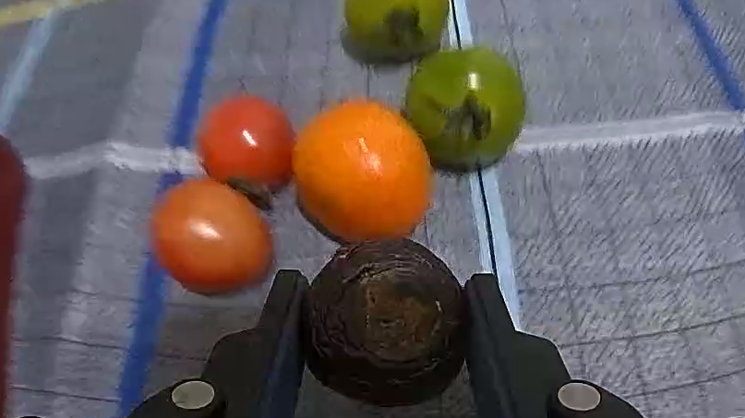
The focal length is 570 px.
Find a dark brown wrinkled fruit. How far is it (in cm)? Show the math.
Location: (388, 313)
Endpoints: (305, 322), (465, 322)
Span in pixels = 465 - 305 = 160 px
Actual span ≈ 3.0 cm
Depth = focal length · actual span / span in pixels = 570 · 3.0 / 160 = 10.7 cm
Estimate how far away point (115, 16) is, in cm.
24.5
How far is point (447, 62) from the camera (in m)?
0.162
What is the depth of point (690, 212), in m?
0.159
